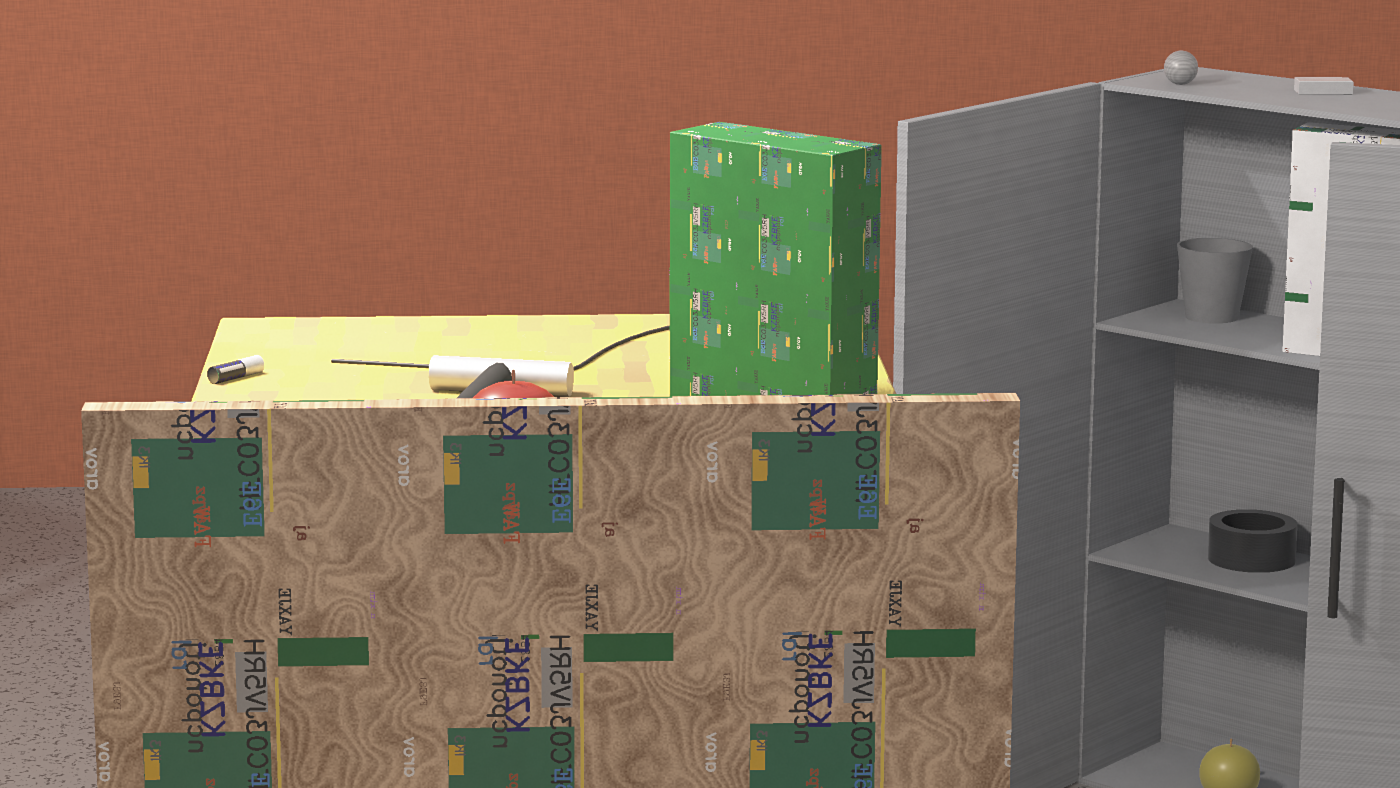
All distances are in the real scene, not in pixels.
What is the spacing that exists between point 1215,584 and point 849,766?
1964 millimetres

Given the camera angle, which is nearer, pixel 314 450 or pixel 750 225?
pixel 314 450

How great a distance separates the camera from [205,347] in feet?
17.955

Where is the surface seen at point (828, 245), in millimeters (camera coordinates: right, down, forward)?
(95, -110, 2534)

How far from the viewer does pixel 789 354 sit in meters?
2.577

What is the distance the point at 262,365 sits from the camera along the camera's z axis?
273.1cm

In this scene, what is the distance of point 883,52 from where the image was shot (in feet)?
17.823

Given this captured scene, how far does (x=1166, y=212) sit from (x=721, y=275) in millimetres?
1658

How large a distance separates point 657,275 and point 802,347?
2.935m

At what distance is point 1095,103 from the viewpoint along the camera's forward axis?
4.015 m

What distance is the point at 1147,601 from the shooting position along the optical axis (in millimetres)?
4277

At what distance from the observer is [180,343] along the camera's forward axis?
5.468 m

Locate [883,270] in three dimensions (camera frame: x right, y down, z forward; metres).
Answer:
(0.295, -0.199, 5.520)

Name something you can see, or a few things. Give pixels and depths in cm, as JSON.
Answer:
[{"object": "battery", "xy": [235, 369], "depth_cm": 270.9}]

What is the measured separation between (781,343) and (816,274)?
66 millimetres

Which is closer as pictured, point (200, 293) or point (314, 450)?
point (314, 450)

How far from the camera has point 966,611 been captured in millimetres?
2126

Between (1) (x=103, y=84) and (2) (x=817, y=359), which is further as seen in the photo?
(1) (x=103, y=84)
